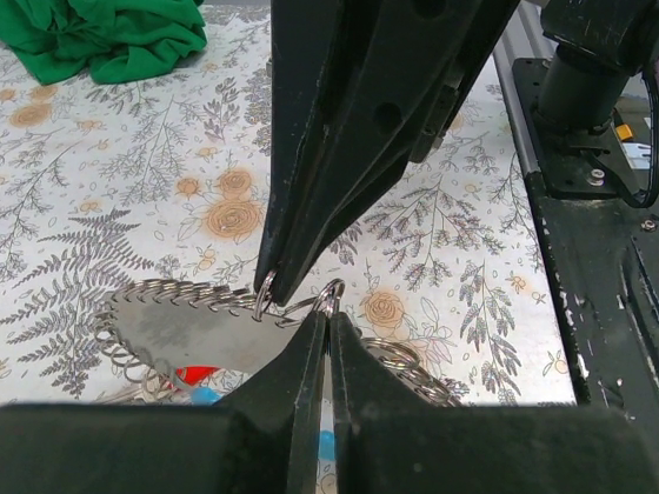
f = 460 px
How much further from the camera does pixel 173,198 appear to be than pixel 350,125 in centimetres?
Estimated 24.5 cm.
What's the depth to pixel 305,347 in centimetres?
Its depth is about 10.9 cm.
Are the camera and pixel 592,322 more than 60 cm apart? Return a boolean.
False
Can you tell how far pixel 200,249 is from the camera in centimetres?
The depth is 34.2 cm.
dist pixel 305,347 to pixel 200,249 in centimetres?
Approximately 25.0 cm.
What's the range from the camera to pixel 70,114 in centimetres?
Around 45.8 cm.
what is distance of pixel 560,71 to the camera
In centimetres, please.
Close to 37.1 cm.
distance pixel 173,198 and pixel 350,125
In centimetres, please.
27.9 cm or so.
